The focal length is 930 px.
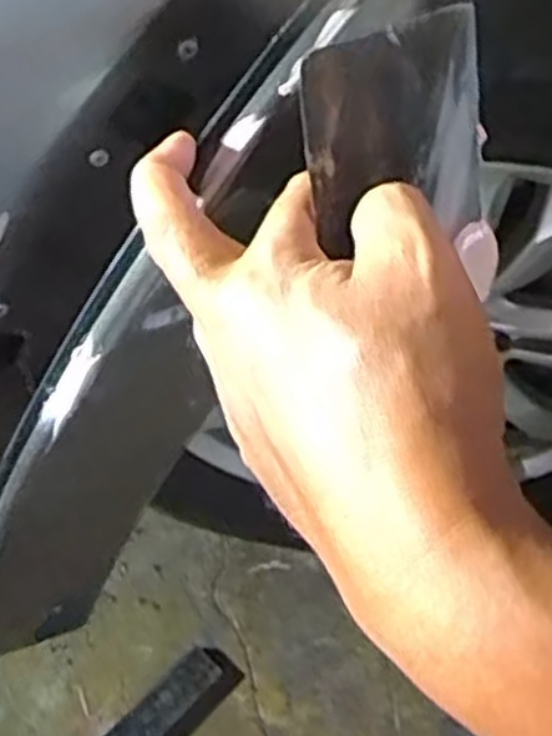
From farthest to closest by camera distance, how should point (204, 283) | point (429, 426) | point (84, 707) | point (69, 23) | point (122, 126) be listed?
point (84, 707) > point (122, 126) > point (69, 23) > point (204, 283) > point (429, 426)

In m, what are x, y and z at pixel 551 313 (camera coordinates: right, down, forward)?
(0.229, -0.046, 0.783)

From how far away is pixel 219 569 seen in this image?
1.089 m

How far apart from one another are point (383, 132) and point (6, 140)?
0.159 meters

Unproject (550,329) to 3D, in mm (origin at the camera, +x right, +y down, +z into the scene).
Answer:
(228, -32, 785)

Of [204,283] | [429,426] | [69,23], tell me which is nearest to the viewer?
[429,426]

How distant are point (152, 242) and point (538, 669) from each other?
167 mm

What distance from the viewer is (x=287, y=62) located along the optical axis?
31.7 centimetres

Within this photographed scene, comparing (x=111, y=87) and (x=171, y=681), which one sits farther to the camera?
(x=171, y=681)

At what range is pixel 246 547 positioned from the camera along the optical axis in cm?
110.5

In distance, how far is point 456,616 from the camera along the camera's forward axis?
8.46 inches

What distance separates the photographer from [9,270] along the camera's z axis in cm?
41.5

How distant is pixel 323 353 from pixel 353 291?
19 millimetres

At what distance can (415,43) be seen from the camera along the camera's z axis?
0.298 metres

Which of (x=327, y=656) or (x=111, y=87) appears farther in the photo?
(x=327, y=656)

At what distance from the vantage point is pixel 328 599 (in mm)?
1093

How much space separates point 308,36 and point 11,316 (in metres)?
0.208

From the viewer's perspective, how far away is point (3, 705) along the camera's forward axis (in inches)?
39.91

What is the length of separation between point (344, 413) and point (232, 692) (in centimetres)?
86.2

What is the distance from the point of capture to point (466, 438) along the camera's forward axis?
224 mm

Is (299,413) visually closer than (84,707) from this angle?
Yes

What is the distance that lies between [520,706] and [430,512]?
1.79 inches

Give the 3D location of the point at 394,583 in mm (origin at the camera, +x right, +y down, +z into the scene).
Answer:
(28, 51, 224)
